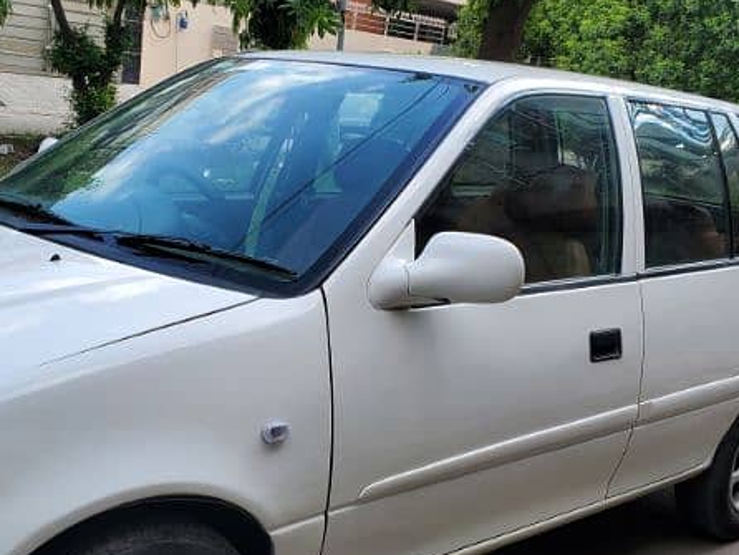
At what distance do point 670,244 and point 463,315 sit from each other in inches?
47.6

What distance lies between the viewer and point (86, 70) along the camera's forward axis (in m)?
15.5

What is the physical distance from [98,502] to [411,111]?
1.56m

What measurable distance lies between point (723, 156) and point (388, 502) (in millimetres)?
2203

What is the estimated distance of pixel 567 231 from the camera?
144 inches

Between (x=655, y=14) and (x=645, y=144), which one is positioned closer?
(x=645, y=144)

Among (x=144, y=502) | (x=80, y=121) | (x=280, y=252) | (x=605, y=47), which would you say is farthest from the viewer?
(x=605, y=47)

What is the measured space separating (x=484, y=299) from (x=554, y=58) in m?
19.1

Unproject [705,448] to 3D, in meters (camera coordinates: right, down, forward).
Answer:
(1.24, 0.64, 4.37)

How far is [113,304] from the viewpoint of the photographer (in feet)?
8.49

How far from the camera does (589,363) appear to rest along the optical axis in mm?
3566

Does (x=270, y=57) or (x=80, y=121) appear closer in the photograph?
(x=270, y=57)

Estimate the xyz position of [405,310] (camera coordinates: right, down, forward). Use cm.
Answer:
(9, 8, 296)

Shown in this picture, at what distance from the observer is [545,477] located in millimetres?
3550

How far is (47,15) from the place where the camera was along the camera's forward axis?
28.4 metres

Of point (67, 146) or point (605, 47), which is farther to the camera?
point (605, 47)

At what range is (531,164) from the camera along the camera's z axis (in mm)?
3564

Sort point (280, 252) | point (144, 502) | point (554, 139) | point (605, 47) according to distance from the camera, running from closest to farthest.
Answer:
1. point (144, 502)
2. point (280, 252)
3. point (554, 139)
4. point (605, 47)

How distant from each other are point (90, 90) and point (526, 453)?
13.4m

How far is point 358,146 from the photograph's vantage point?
328 cm

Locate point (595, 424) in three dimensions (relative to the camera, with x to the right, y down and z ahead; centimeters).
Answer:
(70, 46, 364)

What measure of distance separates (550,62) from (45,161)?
61.1 ft

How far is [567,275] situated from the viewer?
11.8 feet
